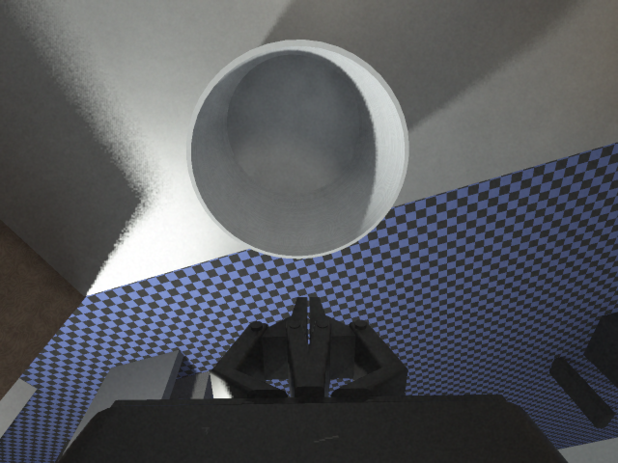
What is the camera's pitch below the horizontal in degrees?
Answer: 57 degrees
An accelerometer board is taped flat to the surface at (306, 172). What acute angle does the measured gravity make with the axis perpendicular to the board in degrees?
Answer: 0 degrees
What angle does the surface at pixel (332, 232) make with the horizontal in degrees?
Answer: 90 degrees
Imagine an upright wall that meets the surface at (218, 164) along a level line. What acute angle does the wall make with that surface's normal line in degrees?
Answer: 89 degrees
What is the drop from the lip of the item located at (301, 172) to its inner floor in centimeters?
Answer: 16.7 cm
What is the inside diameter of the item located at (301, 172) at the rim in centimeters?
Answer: 20.2 cm
